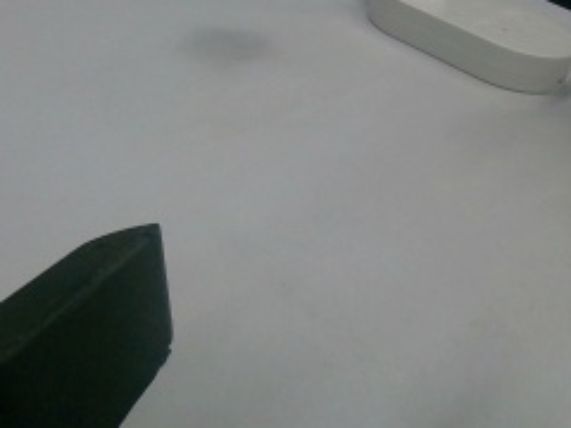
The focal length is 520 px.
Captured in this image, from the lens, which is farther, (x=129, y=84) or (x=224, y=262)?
(x=129, y=84)

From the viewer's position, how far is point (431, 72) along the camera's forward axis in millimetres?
366

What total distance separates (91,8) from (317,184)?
226 millimetres

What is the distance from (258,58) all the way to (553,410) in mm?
274

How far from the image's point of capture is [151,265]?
83 mm

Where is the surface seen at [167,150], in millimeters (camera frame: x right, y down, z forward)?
(-57, -31, 268)

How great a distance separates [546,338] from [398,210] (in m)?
0.090

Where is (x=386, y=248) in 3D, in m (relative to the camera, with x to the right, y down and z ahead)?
(0.046, 0.016, 0.229)

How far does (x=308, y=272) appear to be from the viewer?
216mm

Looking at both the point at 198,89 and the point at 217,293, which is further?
the point at 198,89

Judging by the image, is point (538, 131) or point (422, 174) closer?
point (422, 174)

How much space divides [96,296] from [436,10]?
37.7cm

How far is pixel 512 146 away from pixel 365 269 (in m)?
0.151

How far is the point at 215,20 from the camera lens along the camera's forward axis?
15.23 inches

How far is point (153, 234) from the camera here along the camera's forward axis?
0.084 m

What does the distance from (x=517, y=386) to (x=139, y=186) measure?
0.181 metres

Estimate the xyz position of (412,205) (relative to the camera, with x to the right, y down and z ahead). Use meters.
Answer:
(0.064, -0.004, 0.252)

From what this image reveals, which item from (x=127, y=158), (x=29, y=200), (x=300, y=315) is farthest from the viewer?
(x=127, y=158)

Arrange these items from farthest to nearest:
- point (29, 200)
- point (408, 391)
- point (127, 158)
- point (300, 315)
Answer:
point (127, 158), point (29, 200), point (300, 315), point (408, 391)

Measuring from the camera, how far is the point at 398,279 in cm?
21.6

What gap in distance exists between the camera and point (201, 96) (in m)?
0.308

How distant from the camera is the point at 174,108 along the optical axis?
0.296 m

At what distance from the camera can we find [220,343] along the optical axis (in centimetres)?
18.8
